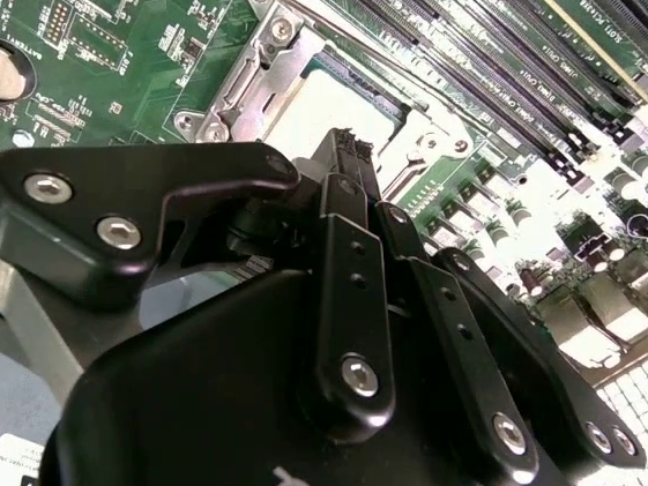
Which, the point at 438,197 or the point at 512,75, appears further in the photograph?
the point at 438,197

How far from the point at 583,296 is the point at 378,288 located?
0.173 meters

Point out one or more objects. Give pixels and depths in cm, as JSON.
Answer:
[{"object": "pale cpu", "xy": [315, 111], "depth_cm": 17.2}]

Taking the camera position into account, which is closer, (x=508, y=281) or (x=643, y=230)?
(x=643, y=230)

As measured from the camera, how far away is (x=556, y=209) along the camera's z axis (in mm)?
203

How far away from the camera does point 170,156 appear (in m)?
0.097

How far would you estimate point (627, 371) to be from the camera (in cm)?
20.6

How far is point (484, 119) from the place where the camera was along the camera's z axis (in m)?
0.181

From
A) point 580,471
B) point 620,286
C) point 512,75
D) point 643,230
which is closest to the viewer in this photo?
point 580,471

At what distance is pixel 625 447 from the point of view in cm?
9.3

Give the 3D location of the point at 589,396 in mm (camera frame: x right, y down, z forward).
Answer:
(58, 34, 102)

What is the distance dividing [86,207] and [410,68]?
0.432ft

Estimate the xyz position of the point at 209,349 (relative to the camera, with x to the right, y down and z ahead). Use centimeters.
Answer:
(-1.7, 1.6, 6.9)

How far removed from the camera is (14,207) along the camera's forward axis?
0.219ft

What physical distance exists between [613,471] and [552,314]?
14.8 centimetres

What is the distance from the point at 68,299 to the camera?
0.072 meters

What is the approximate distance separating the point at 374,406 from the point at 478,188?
0.147 m

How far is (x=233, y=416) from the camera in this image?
6.2 centimetres
